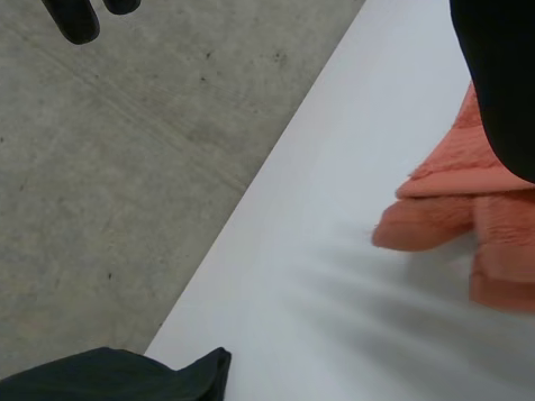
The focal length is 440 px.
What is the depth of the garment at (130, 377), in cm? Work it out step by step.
Physical size ≈ 18.3 cm
Edge pixels: (10, 377), (226, 377)
Size in pixels = 226 - 10 = 216 px
Distance from the camera = focal length * physical size / size in pixels = 440 * 18.3 / 216 = 37.3 cm
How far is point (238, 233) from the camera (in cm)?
59.1
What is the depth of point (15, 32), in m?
0.59
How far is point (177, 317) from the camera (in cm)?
59.0
